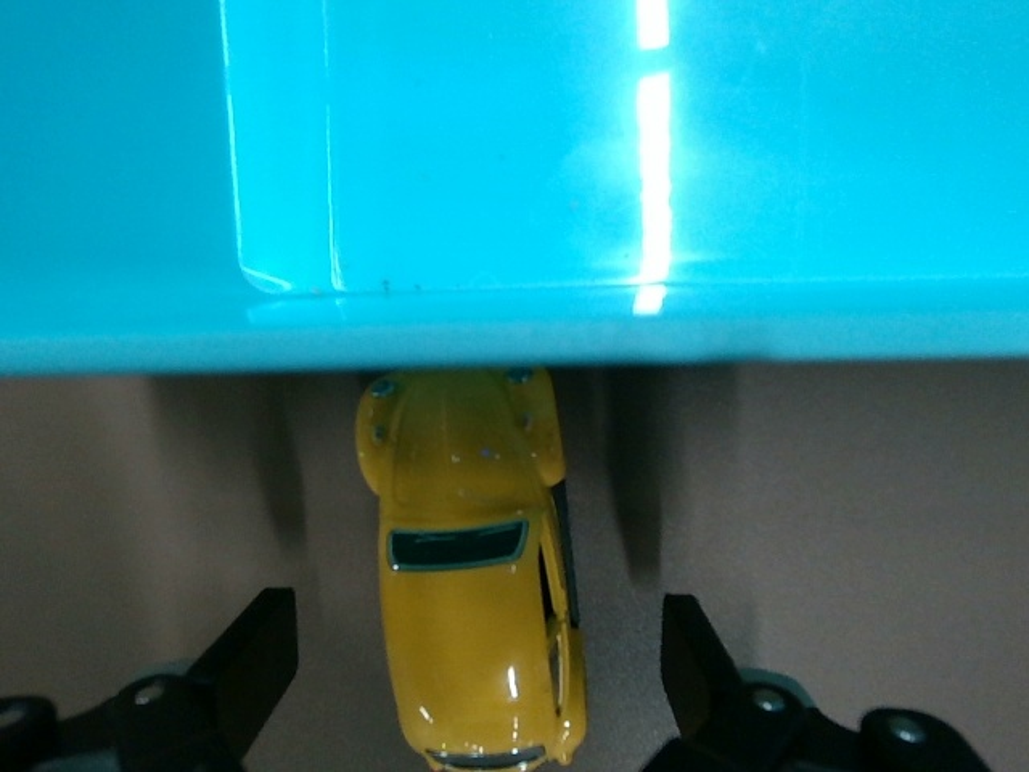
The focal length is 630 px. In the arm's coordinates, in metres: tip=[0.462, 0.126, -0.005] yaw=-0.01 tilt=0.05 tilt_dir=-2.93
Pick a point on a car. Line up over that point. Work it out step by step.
Car: pixel (476, 594)
Where the gripper would land: (480, 628)
Error right in the image ≈ 0.004 m
Error up in the image ≈ 0.024 m
Image right, in the arm's axes = (cos(yaw), sin(yaw)) = (cos(-0.01), sin(-0.01)) = (1.000, -0.010)
Image up, in the arm's axes = (-sin(yaw), cos(yaw)) = (0.010, 1.000)
Move = error right * image right + error up * image up = 0.004 * (1.000, -0.010) + 0.024 * (0.010, 1.000) = (0.004, 0.024) m
Target = tip + move = (0.462, 0.126) + (0.004, 0.024) = (0.466, 0.150) m
Length of the move = sqrt(0.004^2 + 0.024^2) = 0.024 m
Lined up already (within 0.02 m)? 0.024 >= 0.02, so no
